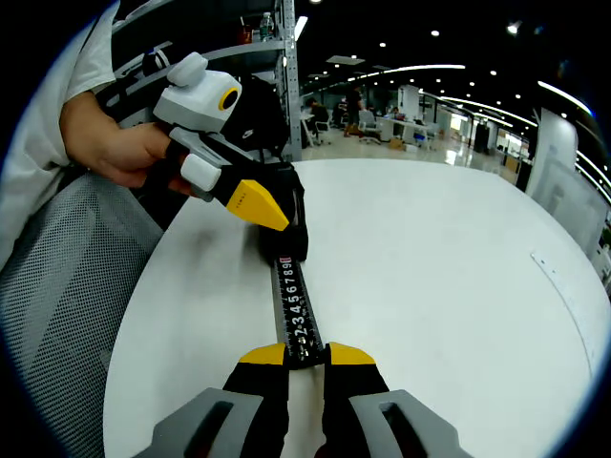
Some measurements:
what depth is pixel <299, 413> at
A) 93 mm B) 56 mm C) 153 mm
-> A
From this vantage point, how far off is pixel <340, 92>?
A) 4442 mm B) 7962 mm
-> A
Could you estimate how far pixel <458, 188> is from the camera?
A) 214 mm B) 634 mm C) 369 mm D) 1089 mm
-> C
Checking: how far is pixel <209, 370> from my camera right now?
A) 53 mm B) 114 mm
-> B
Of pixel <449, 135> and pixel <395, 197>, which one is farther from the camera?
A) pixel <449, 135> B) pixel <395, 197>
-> A
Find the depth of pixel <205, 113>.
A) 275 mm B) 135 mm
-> B
